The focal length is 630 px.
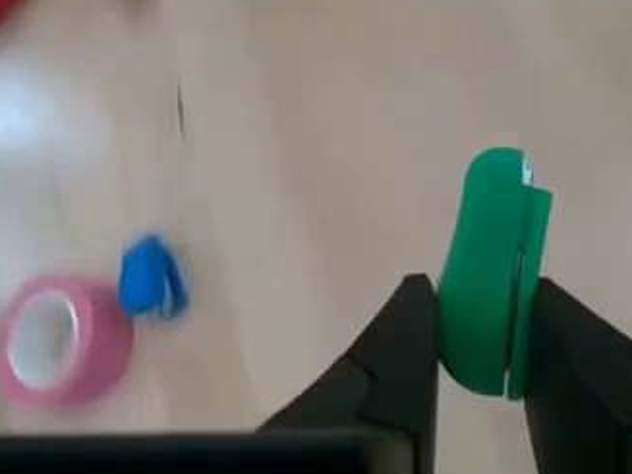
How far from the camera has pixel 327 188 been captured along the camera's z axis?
0.29 m

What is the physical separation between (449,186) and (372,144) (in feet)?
0.14

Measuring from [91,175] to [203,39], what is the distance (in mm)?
97

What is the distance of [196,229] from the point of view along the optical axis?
1.061 ft

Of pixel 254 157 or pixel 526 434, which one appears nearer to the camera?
pixel 526 434

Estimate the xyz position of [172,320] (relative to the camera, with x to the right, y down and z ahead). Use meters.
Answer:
(-0.066, 0.039, 0.317)

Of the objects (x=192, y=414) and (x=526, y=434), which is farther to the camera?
(x=192, y=414)

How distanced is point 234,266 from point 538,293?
225mm

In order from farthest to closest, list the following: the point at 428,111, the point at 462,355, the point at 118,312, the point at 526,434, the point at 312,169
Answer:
the point at 118,312, the point at 312,169, the point at 428,111, the point at 526,434, the point at 462,355

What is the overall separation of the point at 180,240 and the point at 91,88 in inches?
4.93

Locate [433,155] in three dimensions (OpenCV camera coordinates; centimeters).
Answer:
(5.2, -3.5, 26.8)

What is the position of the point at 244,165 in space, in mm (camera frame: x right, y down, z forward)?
(-34, -36, 318)

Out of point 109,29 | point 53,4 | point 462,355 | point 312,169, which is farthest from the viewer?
point 53,4

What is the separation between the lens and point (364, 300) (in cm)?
26.9

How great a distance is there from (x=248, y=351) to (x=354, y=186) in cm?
8.7

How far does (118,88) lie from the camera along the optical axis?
37.6cm

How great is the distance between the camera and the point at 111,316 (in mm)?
320

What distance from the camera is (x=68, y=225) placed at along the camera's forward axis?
36.8cm

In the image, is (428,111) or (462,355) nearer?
(462,355)

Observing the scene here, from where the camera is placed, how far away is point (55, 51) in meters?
0.41

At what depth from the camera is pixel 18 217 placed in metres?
0.39

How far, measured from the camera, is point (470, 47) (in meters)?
0.27
